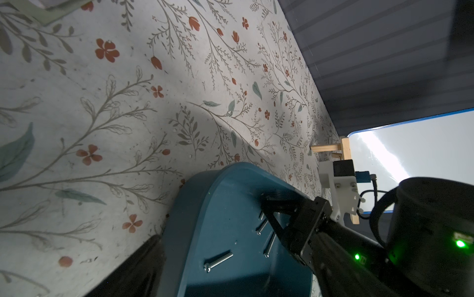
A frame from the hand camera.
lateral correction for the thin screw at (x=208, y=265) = left
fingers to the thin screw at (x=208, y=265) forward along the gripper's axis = 0.048 metres
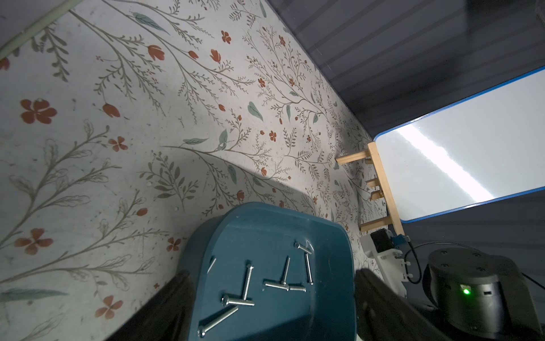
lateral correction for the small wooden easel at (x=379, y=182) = right
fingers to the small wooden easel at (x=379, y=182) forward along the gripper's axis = 0.293 metres
